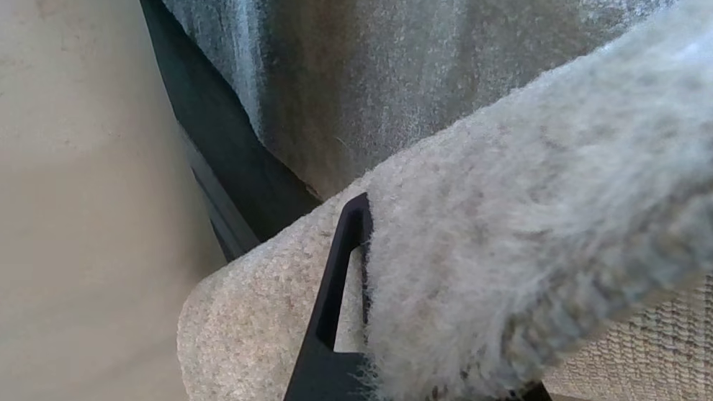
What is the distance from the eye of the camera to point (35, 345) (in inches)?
9.16

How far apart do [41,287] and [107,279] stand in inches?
1.12

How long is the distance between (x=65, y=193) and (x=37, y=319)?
0.082 meters

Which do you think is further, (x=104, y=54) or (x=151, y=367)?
(x=151, y=367)

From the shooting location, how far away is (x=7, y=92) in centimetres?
14.7

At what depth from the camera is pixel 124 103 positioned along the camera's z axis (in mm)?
172

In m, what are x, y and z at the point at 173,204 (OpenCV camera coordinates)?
(-0.088, 0.002, 0.222)

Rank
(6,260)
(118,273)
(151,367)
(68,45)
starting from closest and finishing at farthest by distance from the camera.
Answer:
(68,45) < (6,260) < (118,273) < (151,367)

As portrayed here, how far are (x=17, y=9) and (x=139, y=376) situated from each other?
0.256 meters

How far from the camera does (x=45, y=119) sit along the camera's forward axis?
0.160m

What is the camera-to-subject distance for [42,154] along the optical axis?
0.549 ft

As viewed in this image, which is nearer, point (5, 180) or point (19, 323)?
point (5, 180)

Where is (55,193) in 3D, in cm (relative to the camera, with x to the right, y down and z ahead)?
(-11.7, -0.3, 18.1)

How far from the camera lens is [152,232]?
226 millimetres

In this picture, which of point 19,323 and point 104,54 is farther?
point 19,323

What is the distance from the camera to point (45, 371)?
0.823 ft

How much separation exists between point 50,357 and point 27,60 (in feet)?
0.576

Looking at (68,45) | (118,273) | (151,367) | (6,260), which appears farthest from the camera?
(151,367)

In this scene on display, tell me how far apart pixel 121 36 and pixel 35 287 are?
0.126 meters

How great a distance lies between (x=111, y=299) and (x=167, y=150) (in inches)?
3.89

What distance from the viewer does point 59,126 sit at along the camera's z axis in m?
0.164

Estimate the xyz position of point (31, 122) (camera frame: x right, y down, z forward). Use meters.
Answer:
(-0.110, -0.026, 0.157)

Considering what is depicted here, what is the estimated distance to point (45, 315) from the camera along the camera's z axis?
223 mm
